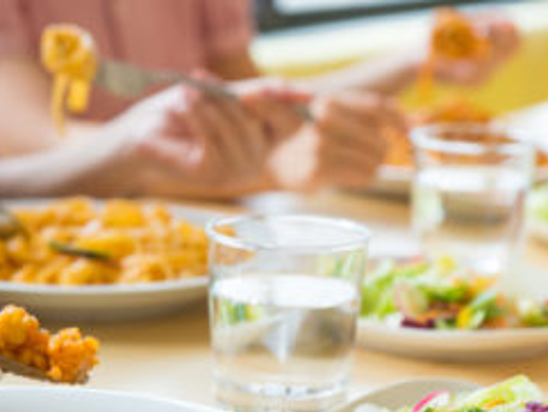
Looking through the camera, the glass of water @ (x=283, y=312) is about 32.2 inches away.
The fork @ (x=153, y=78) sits 43.8 inches from the camera.
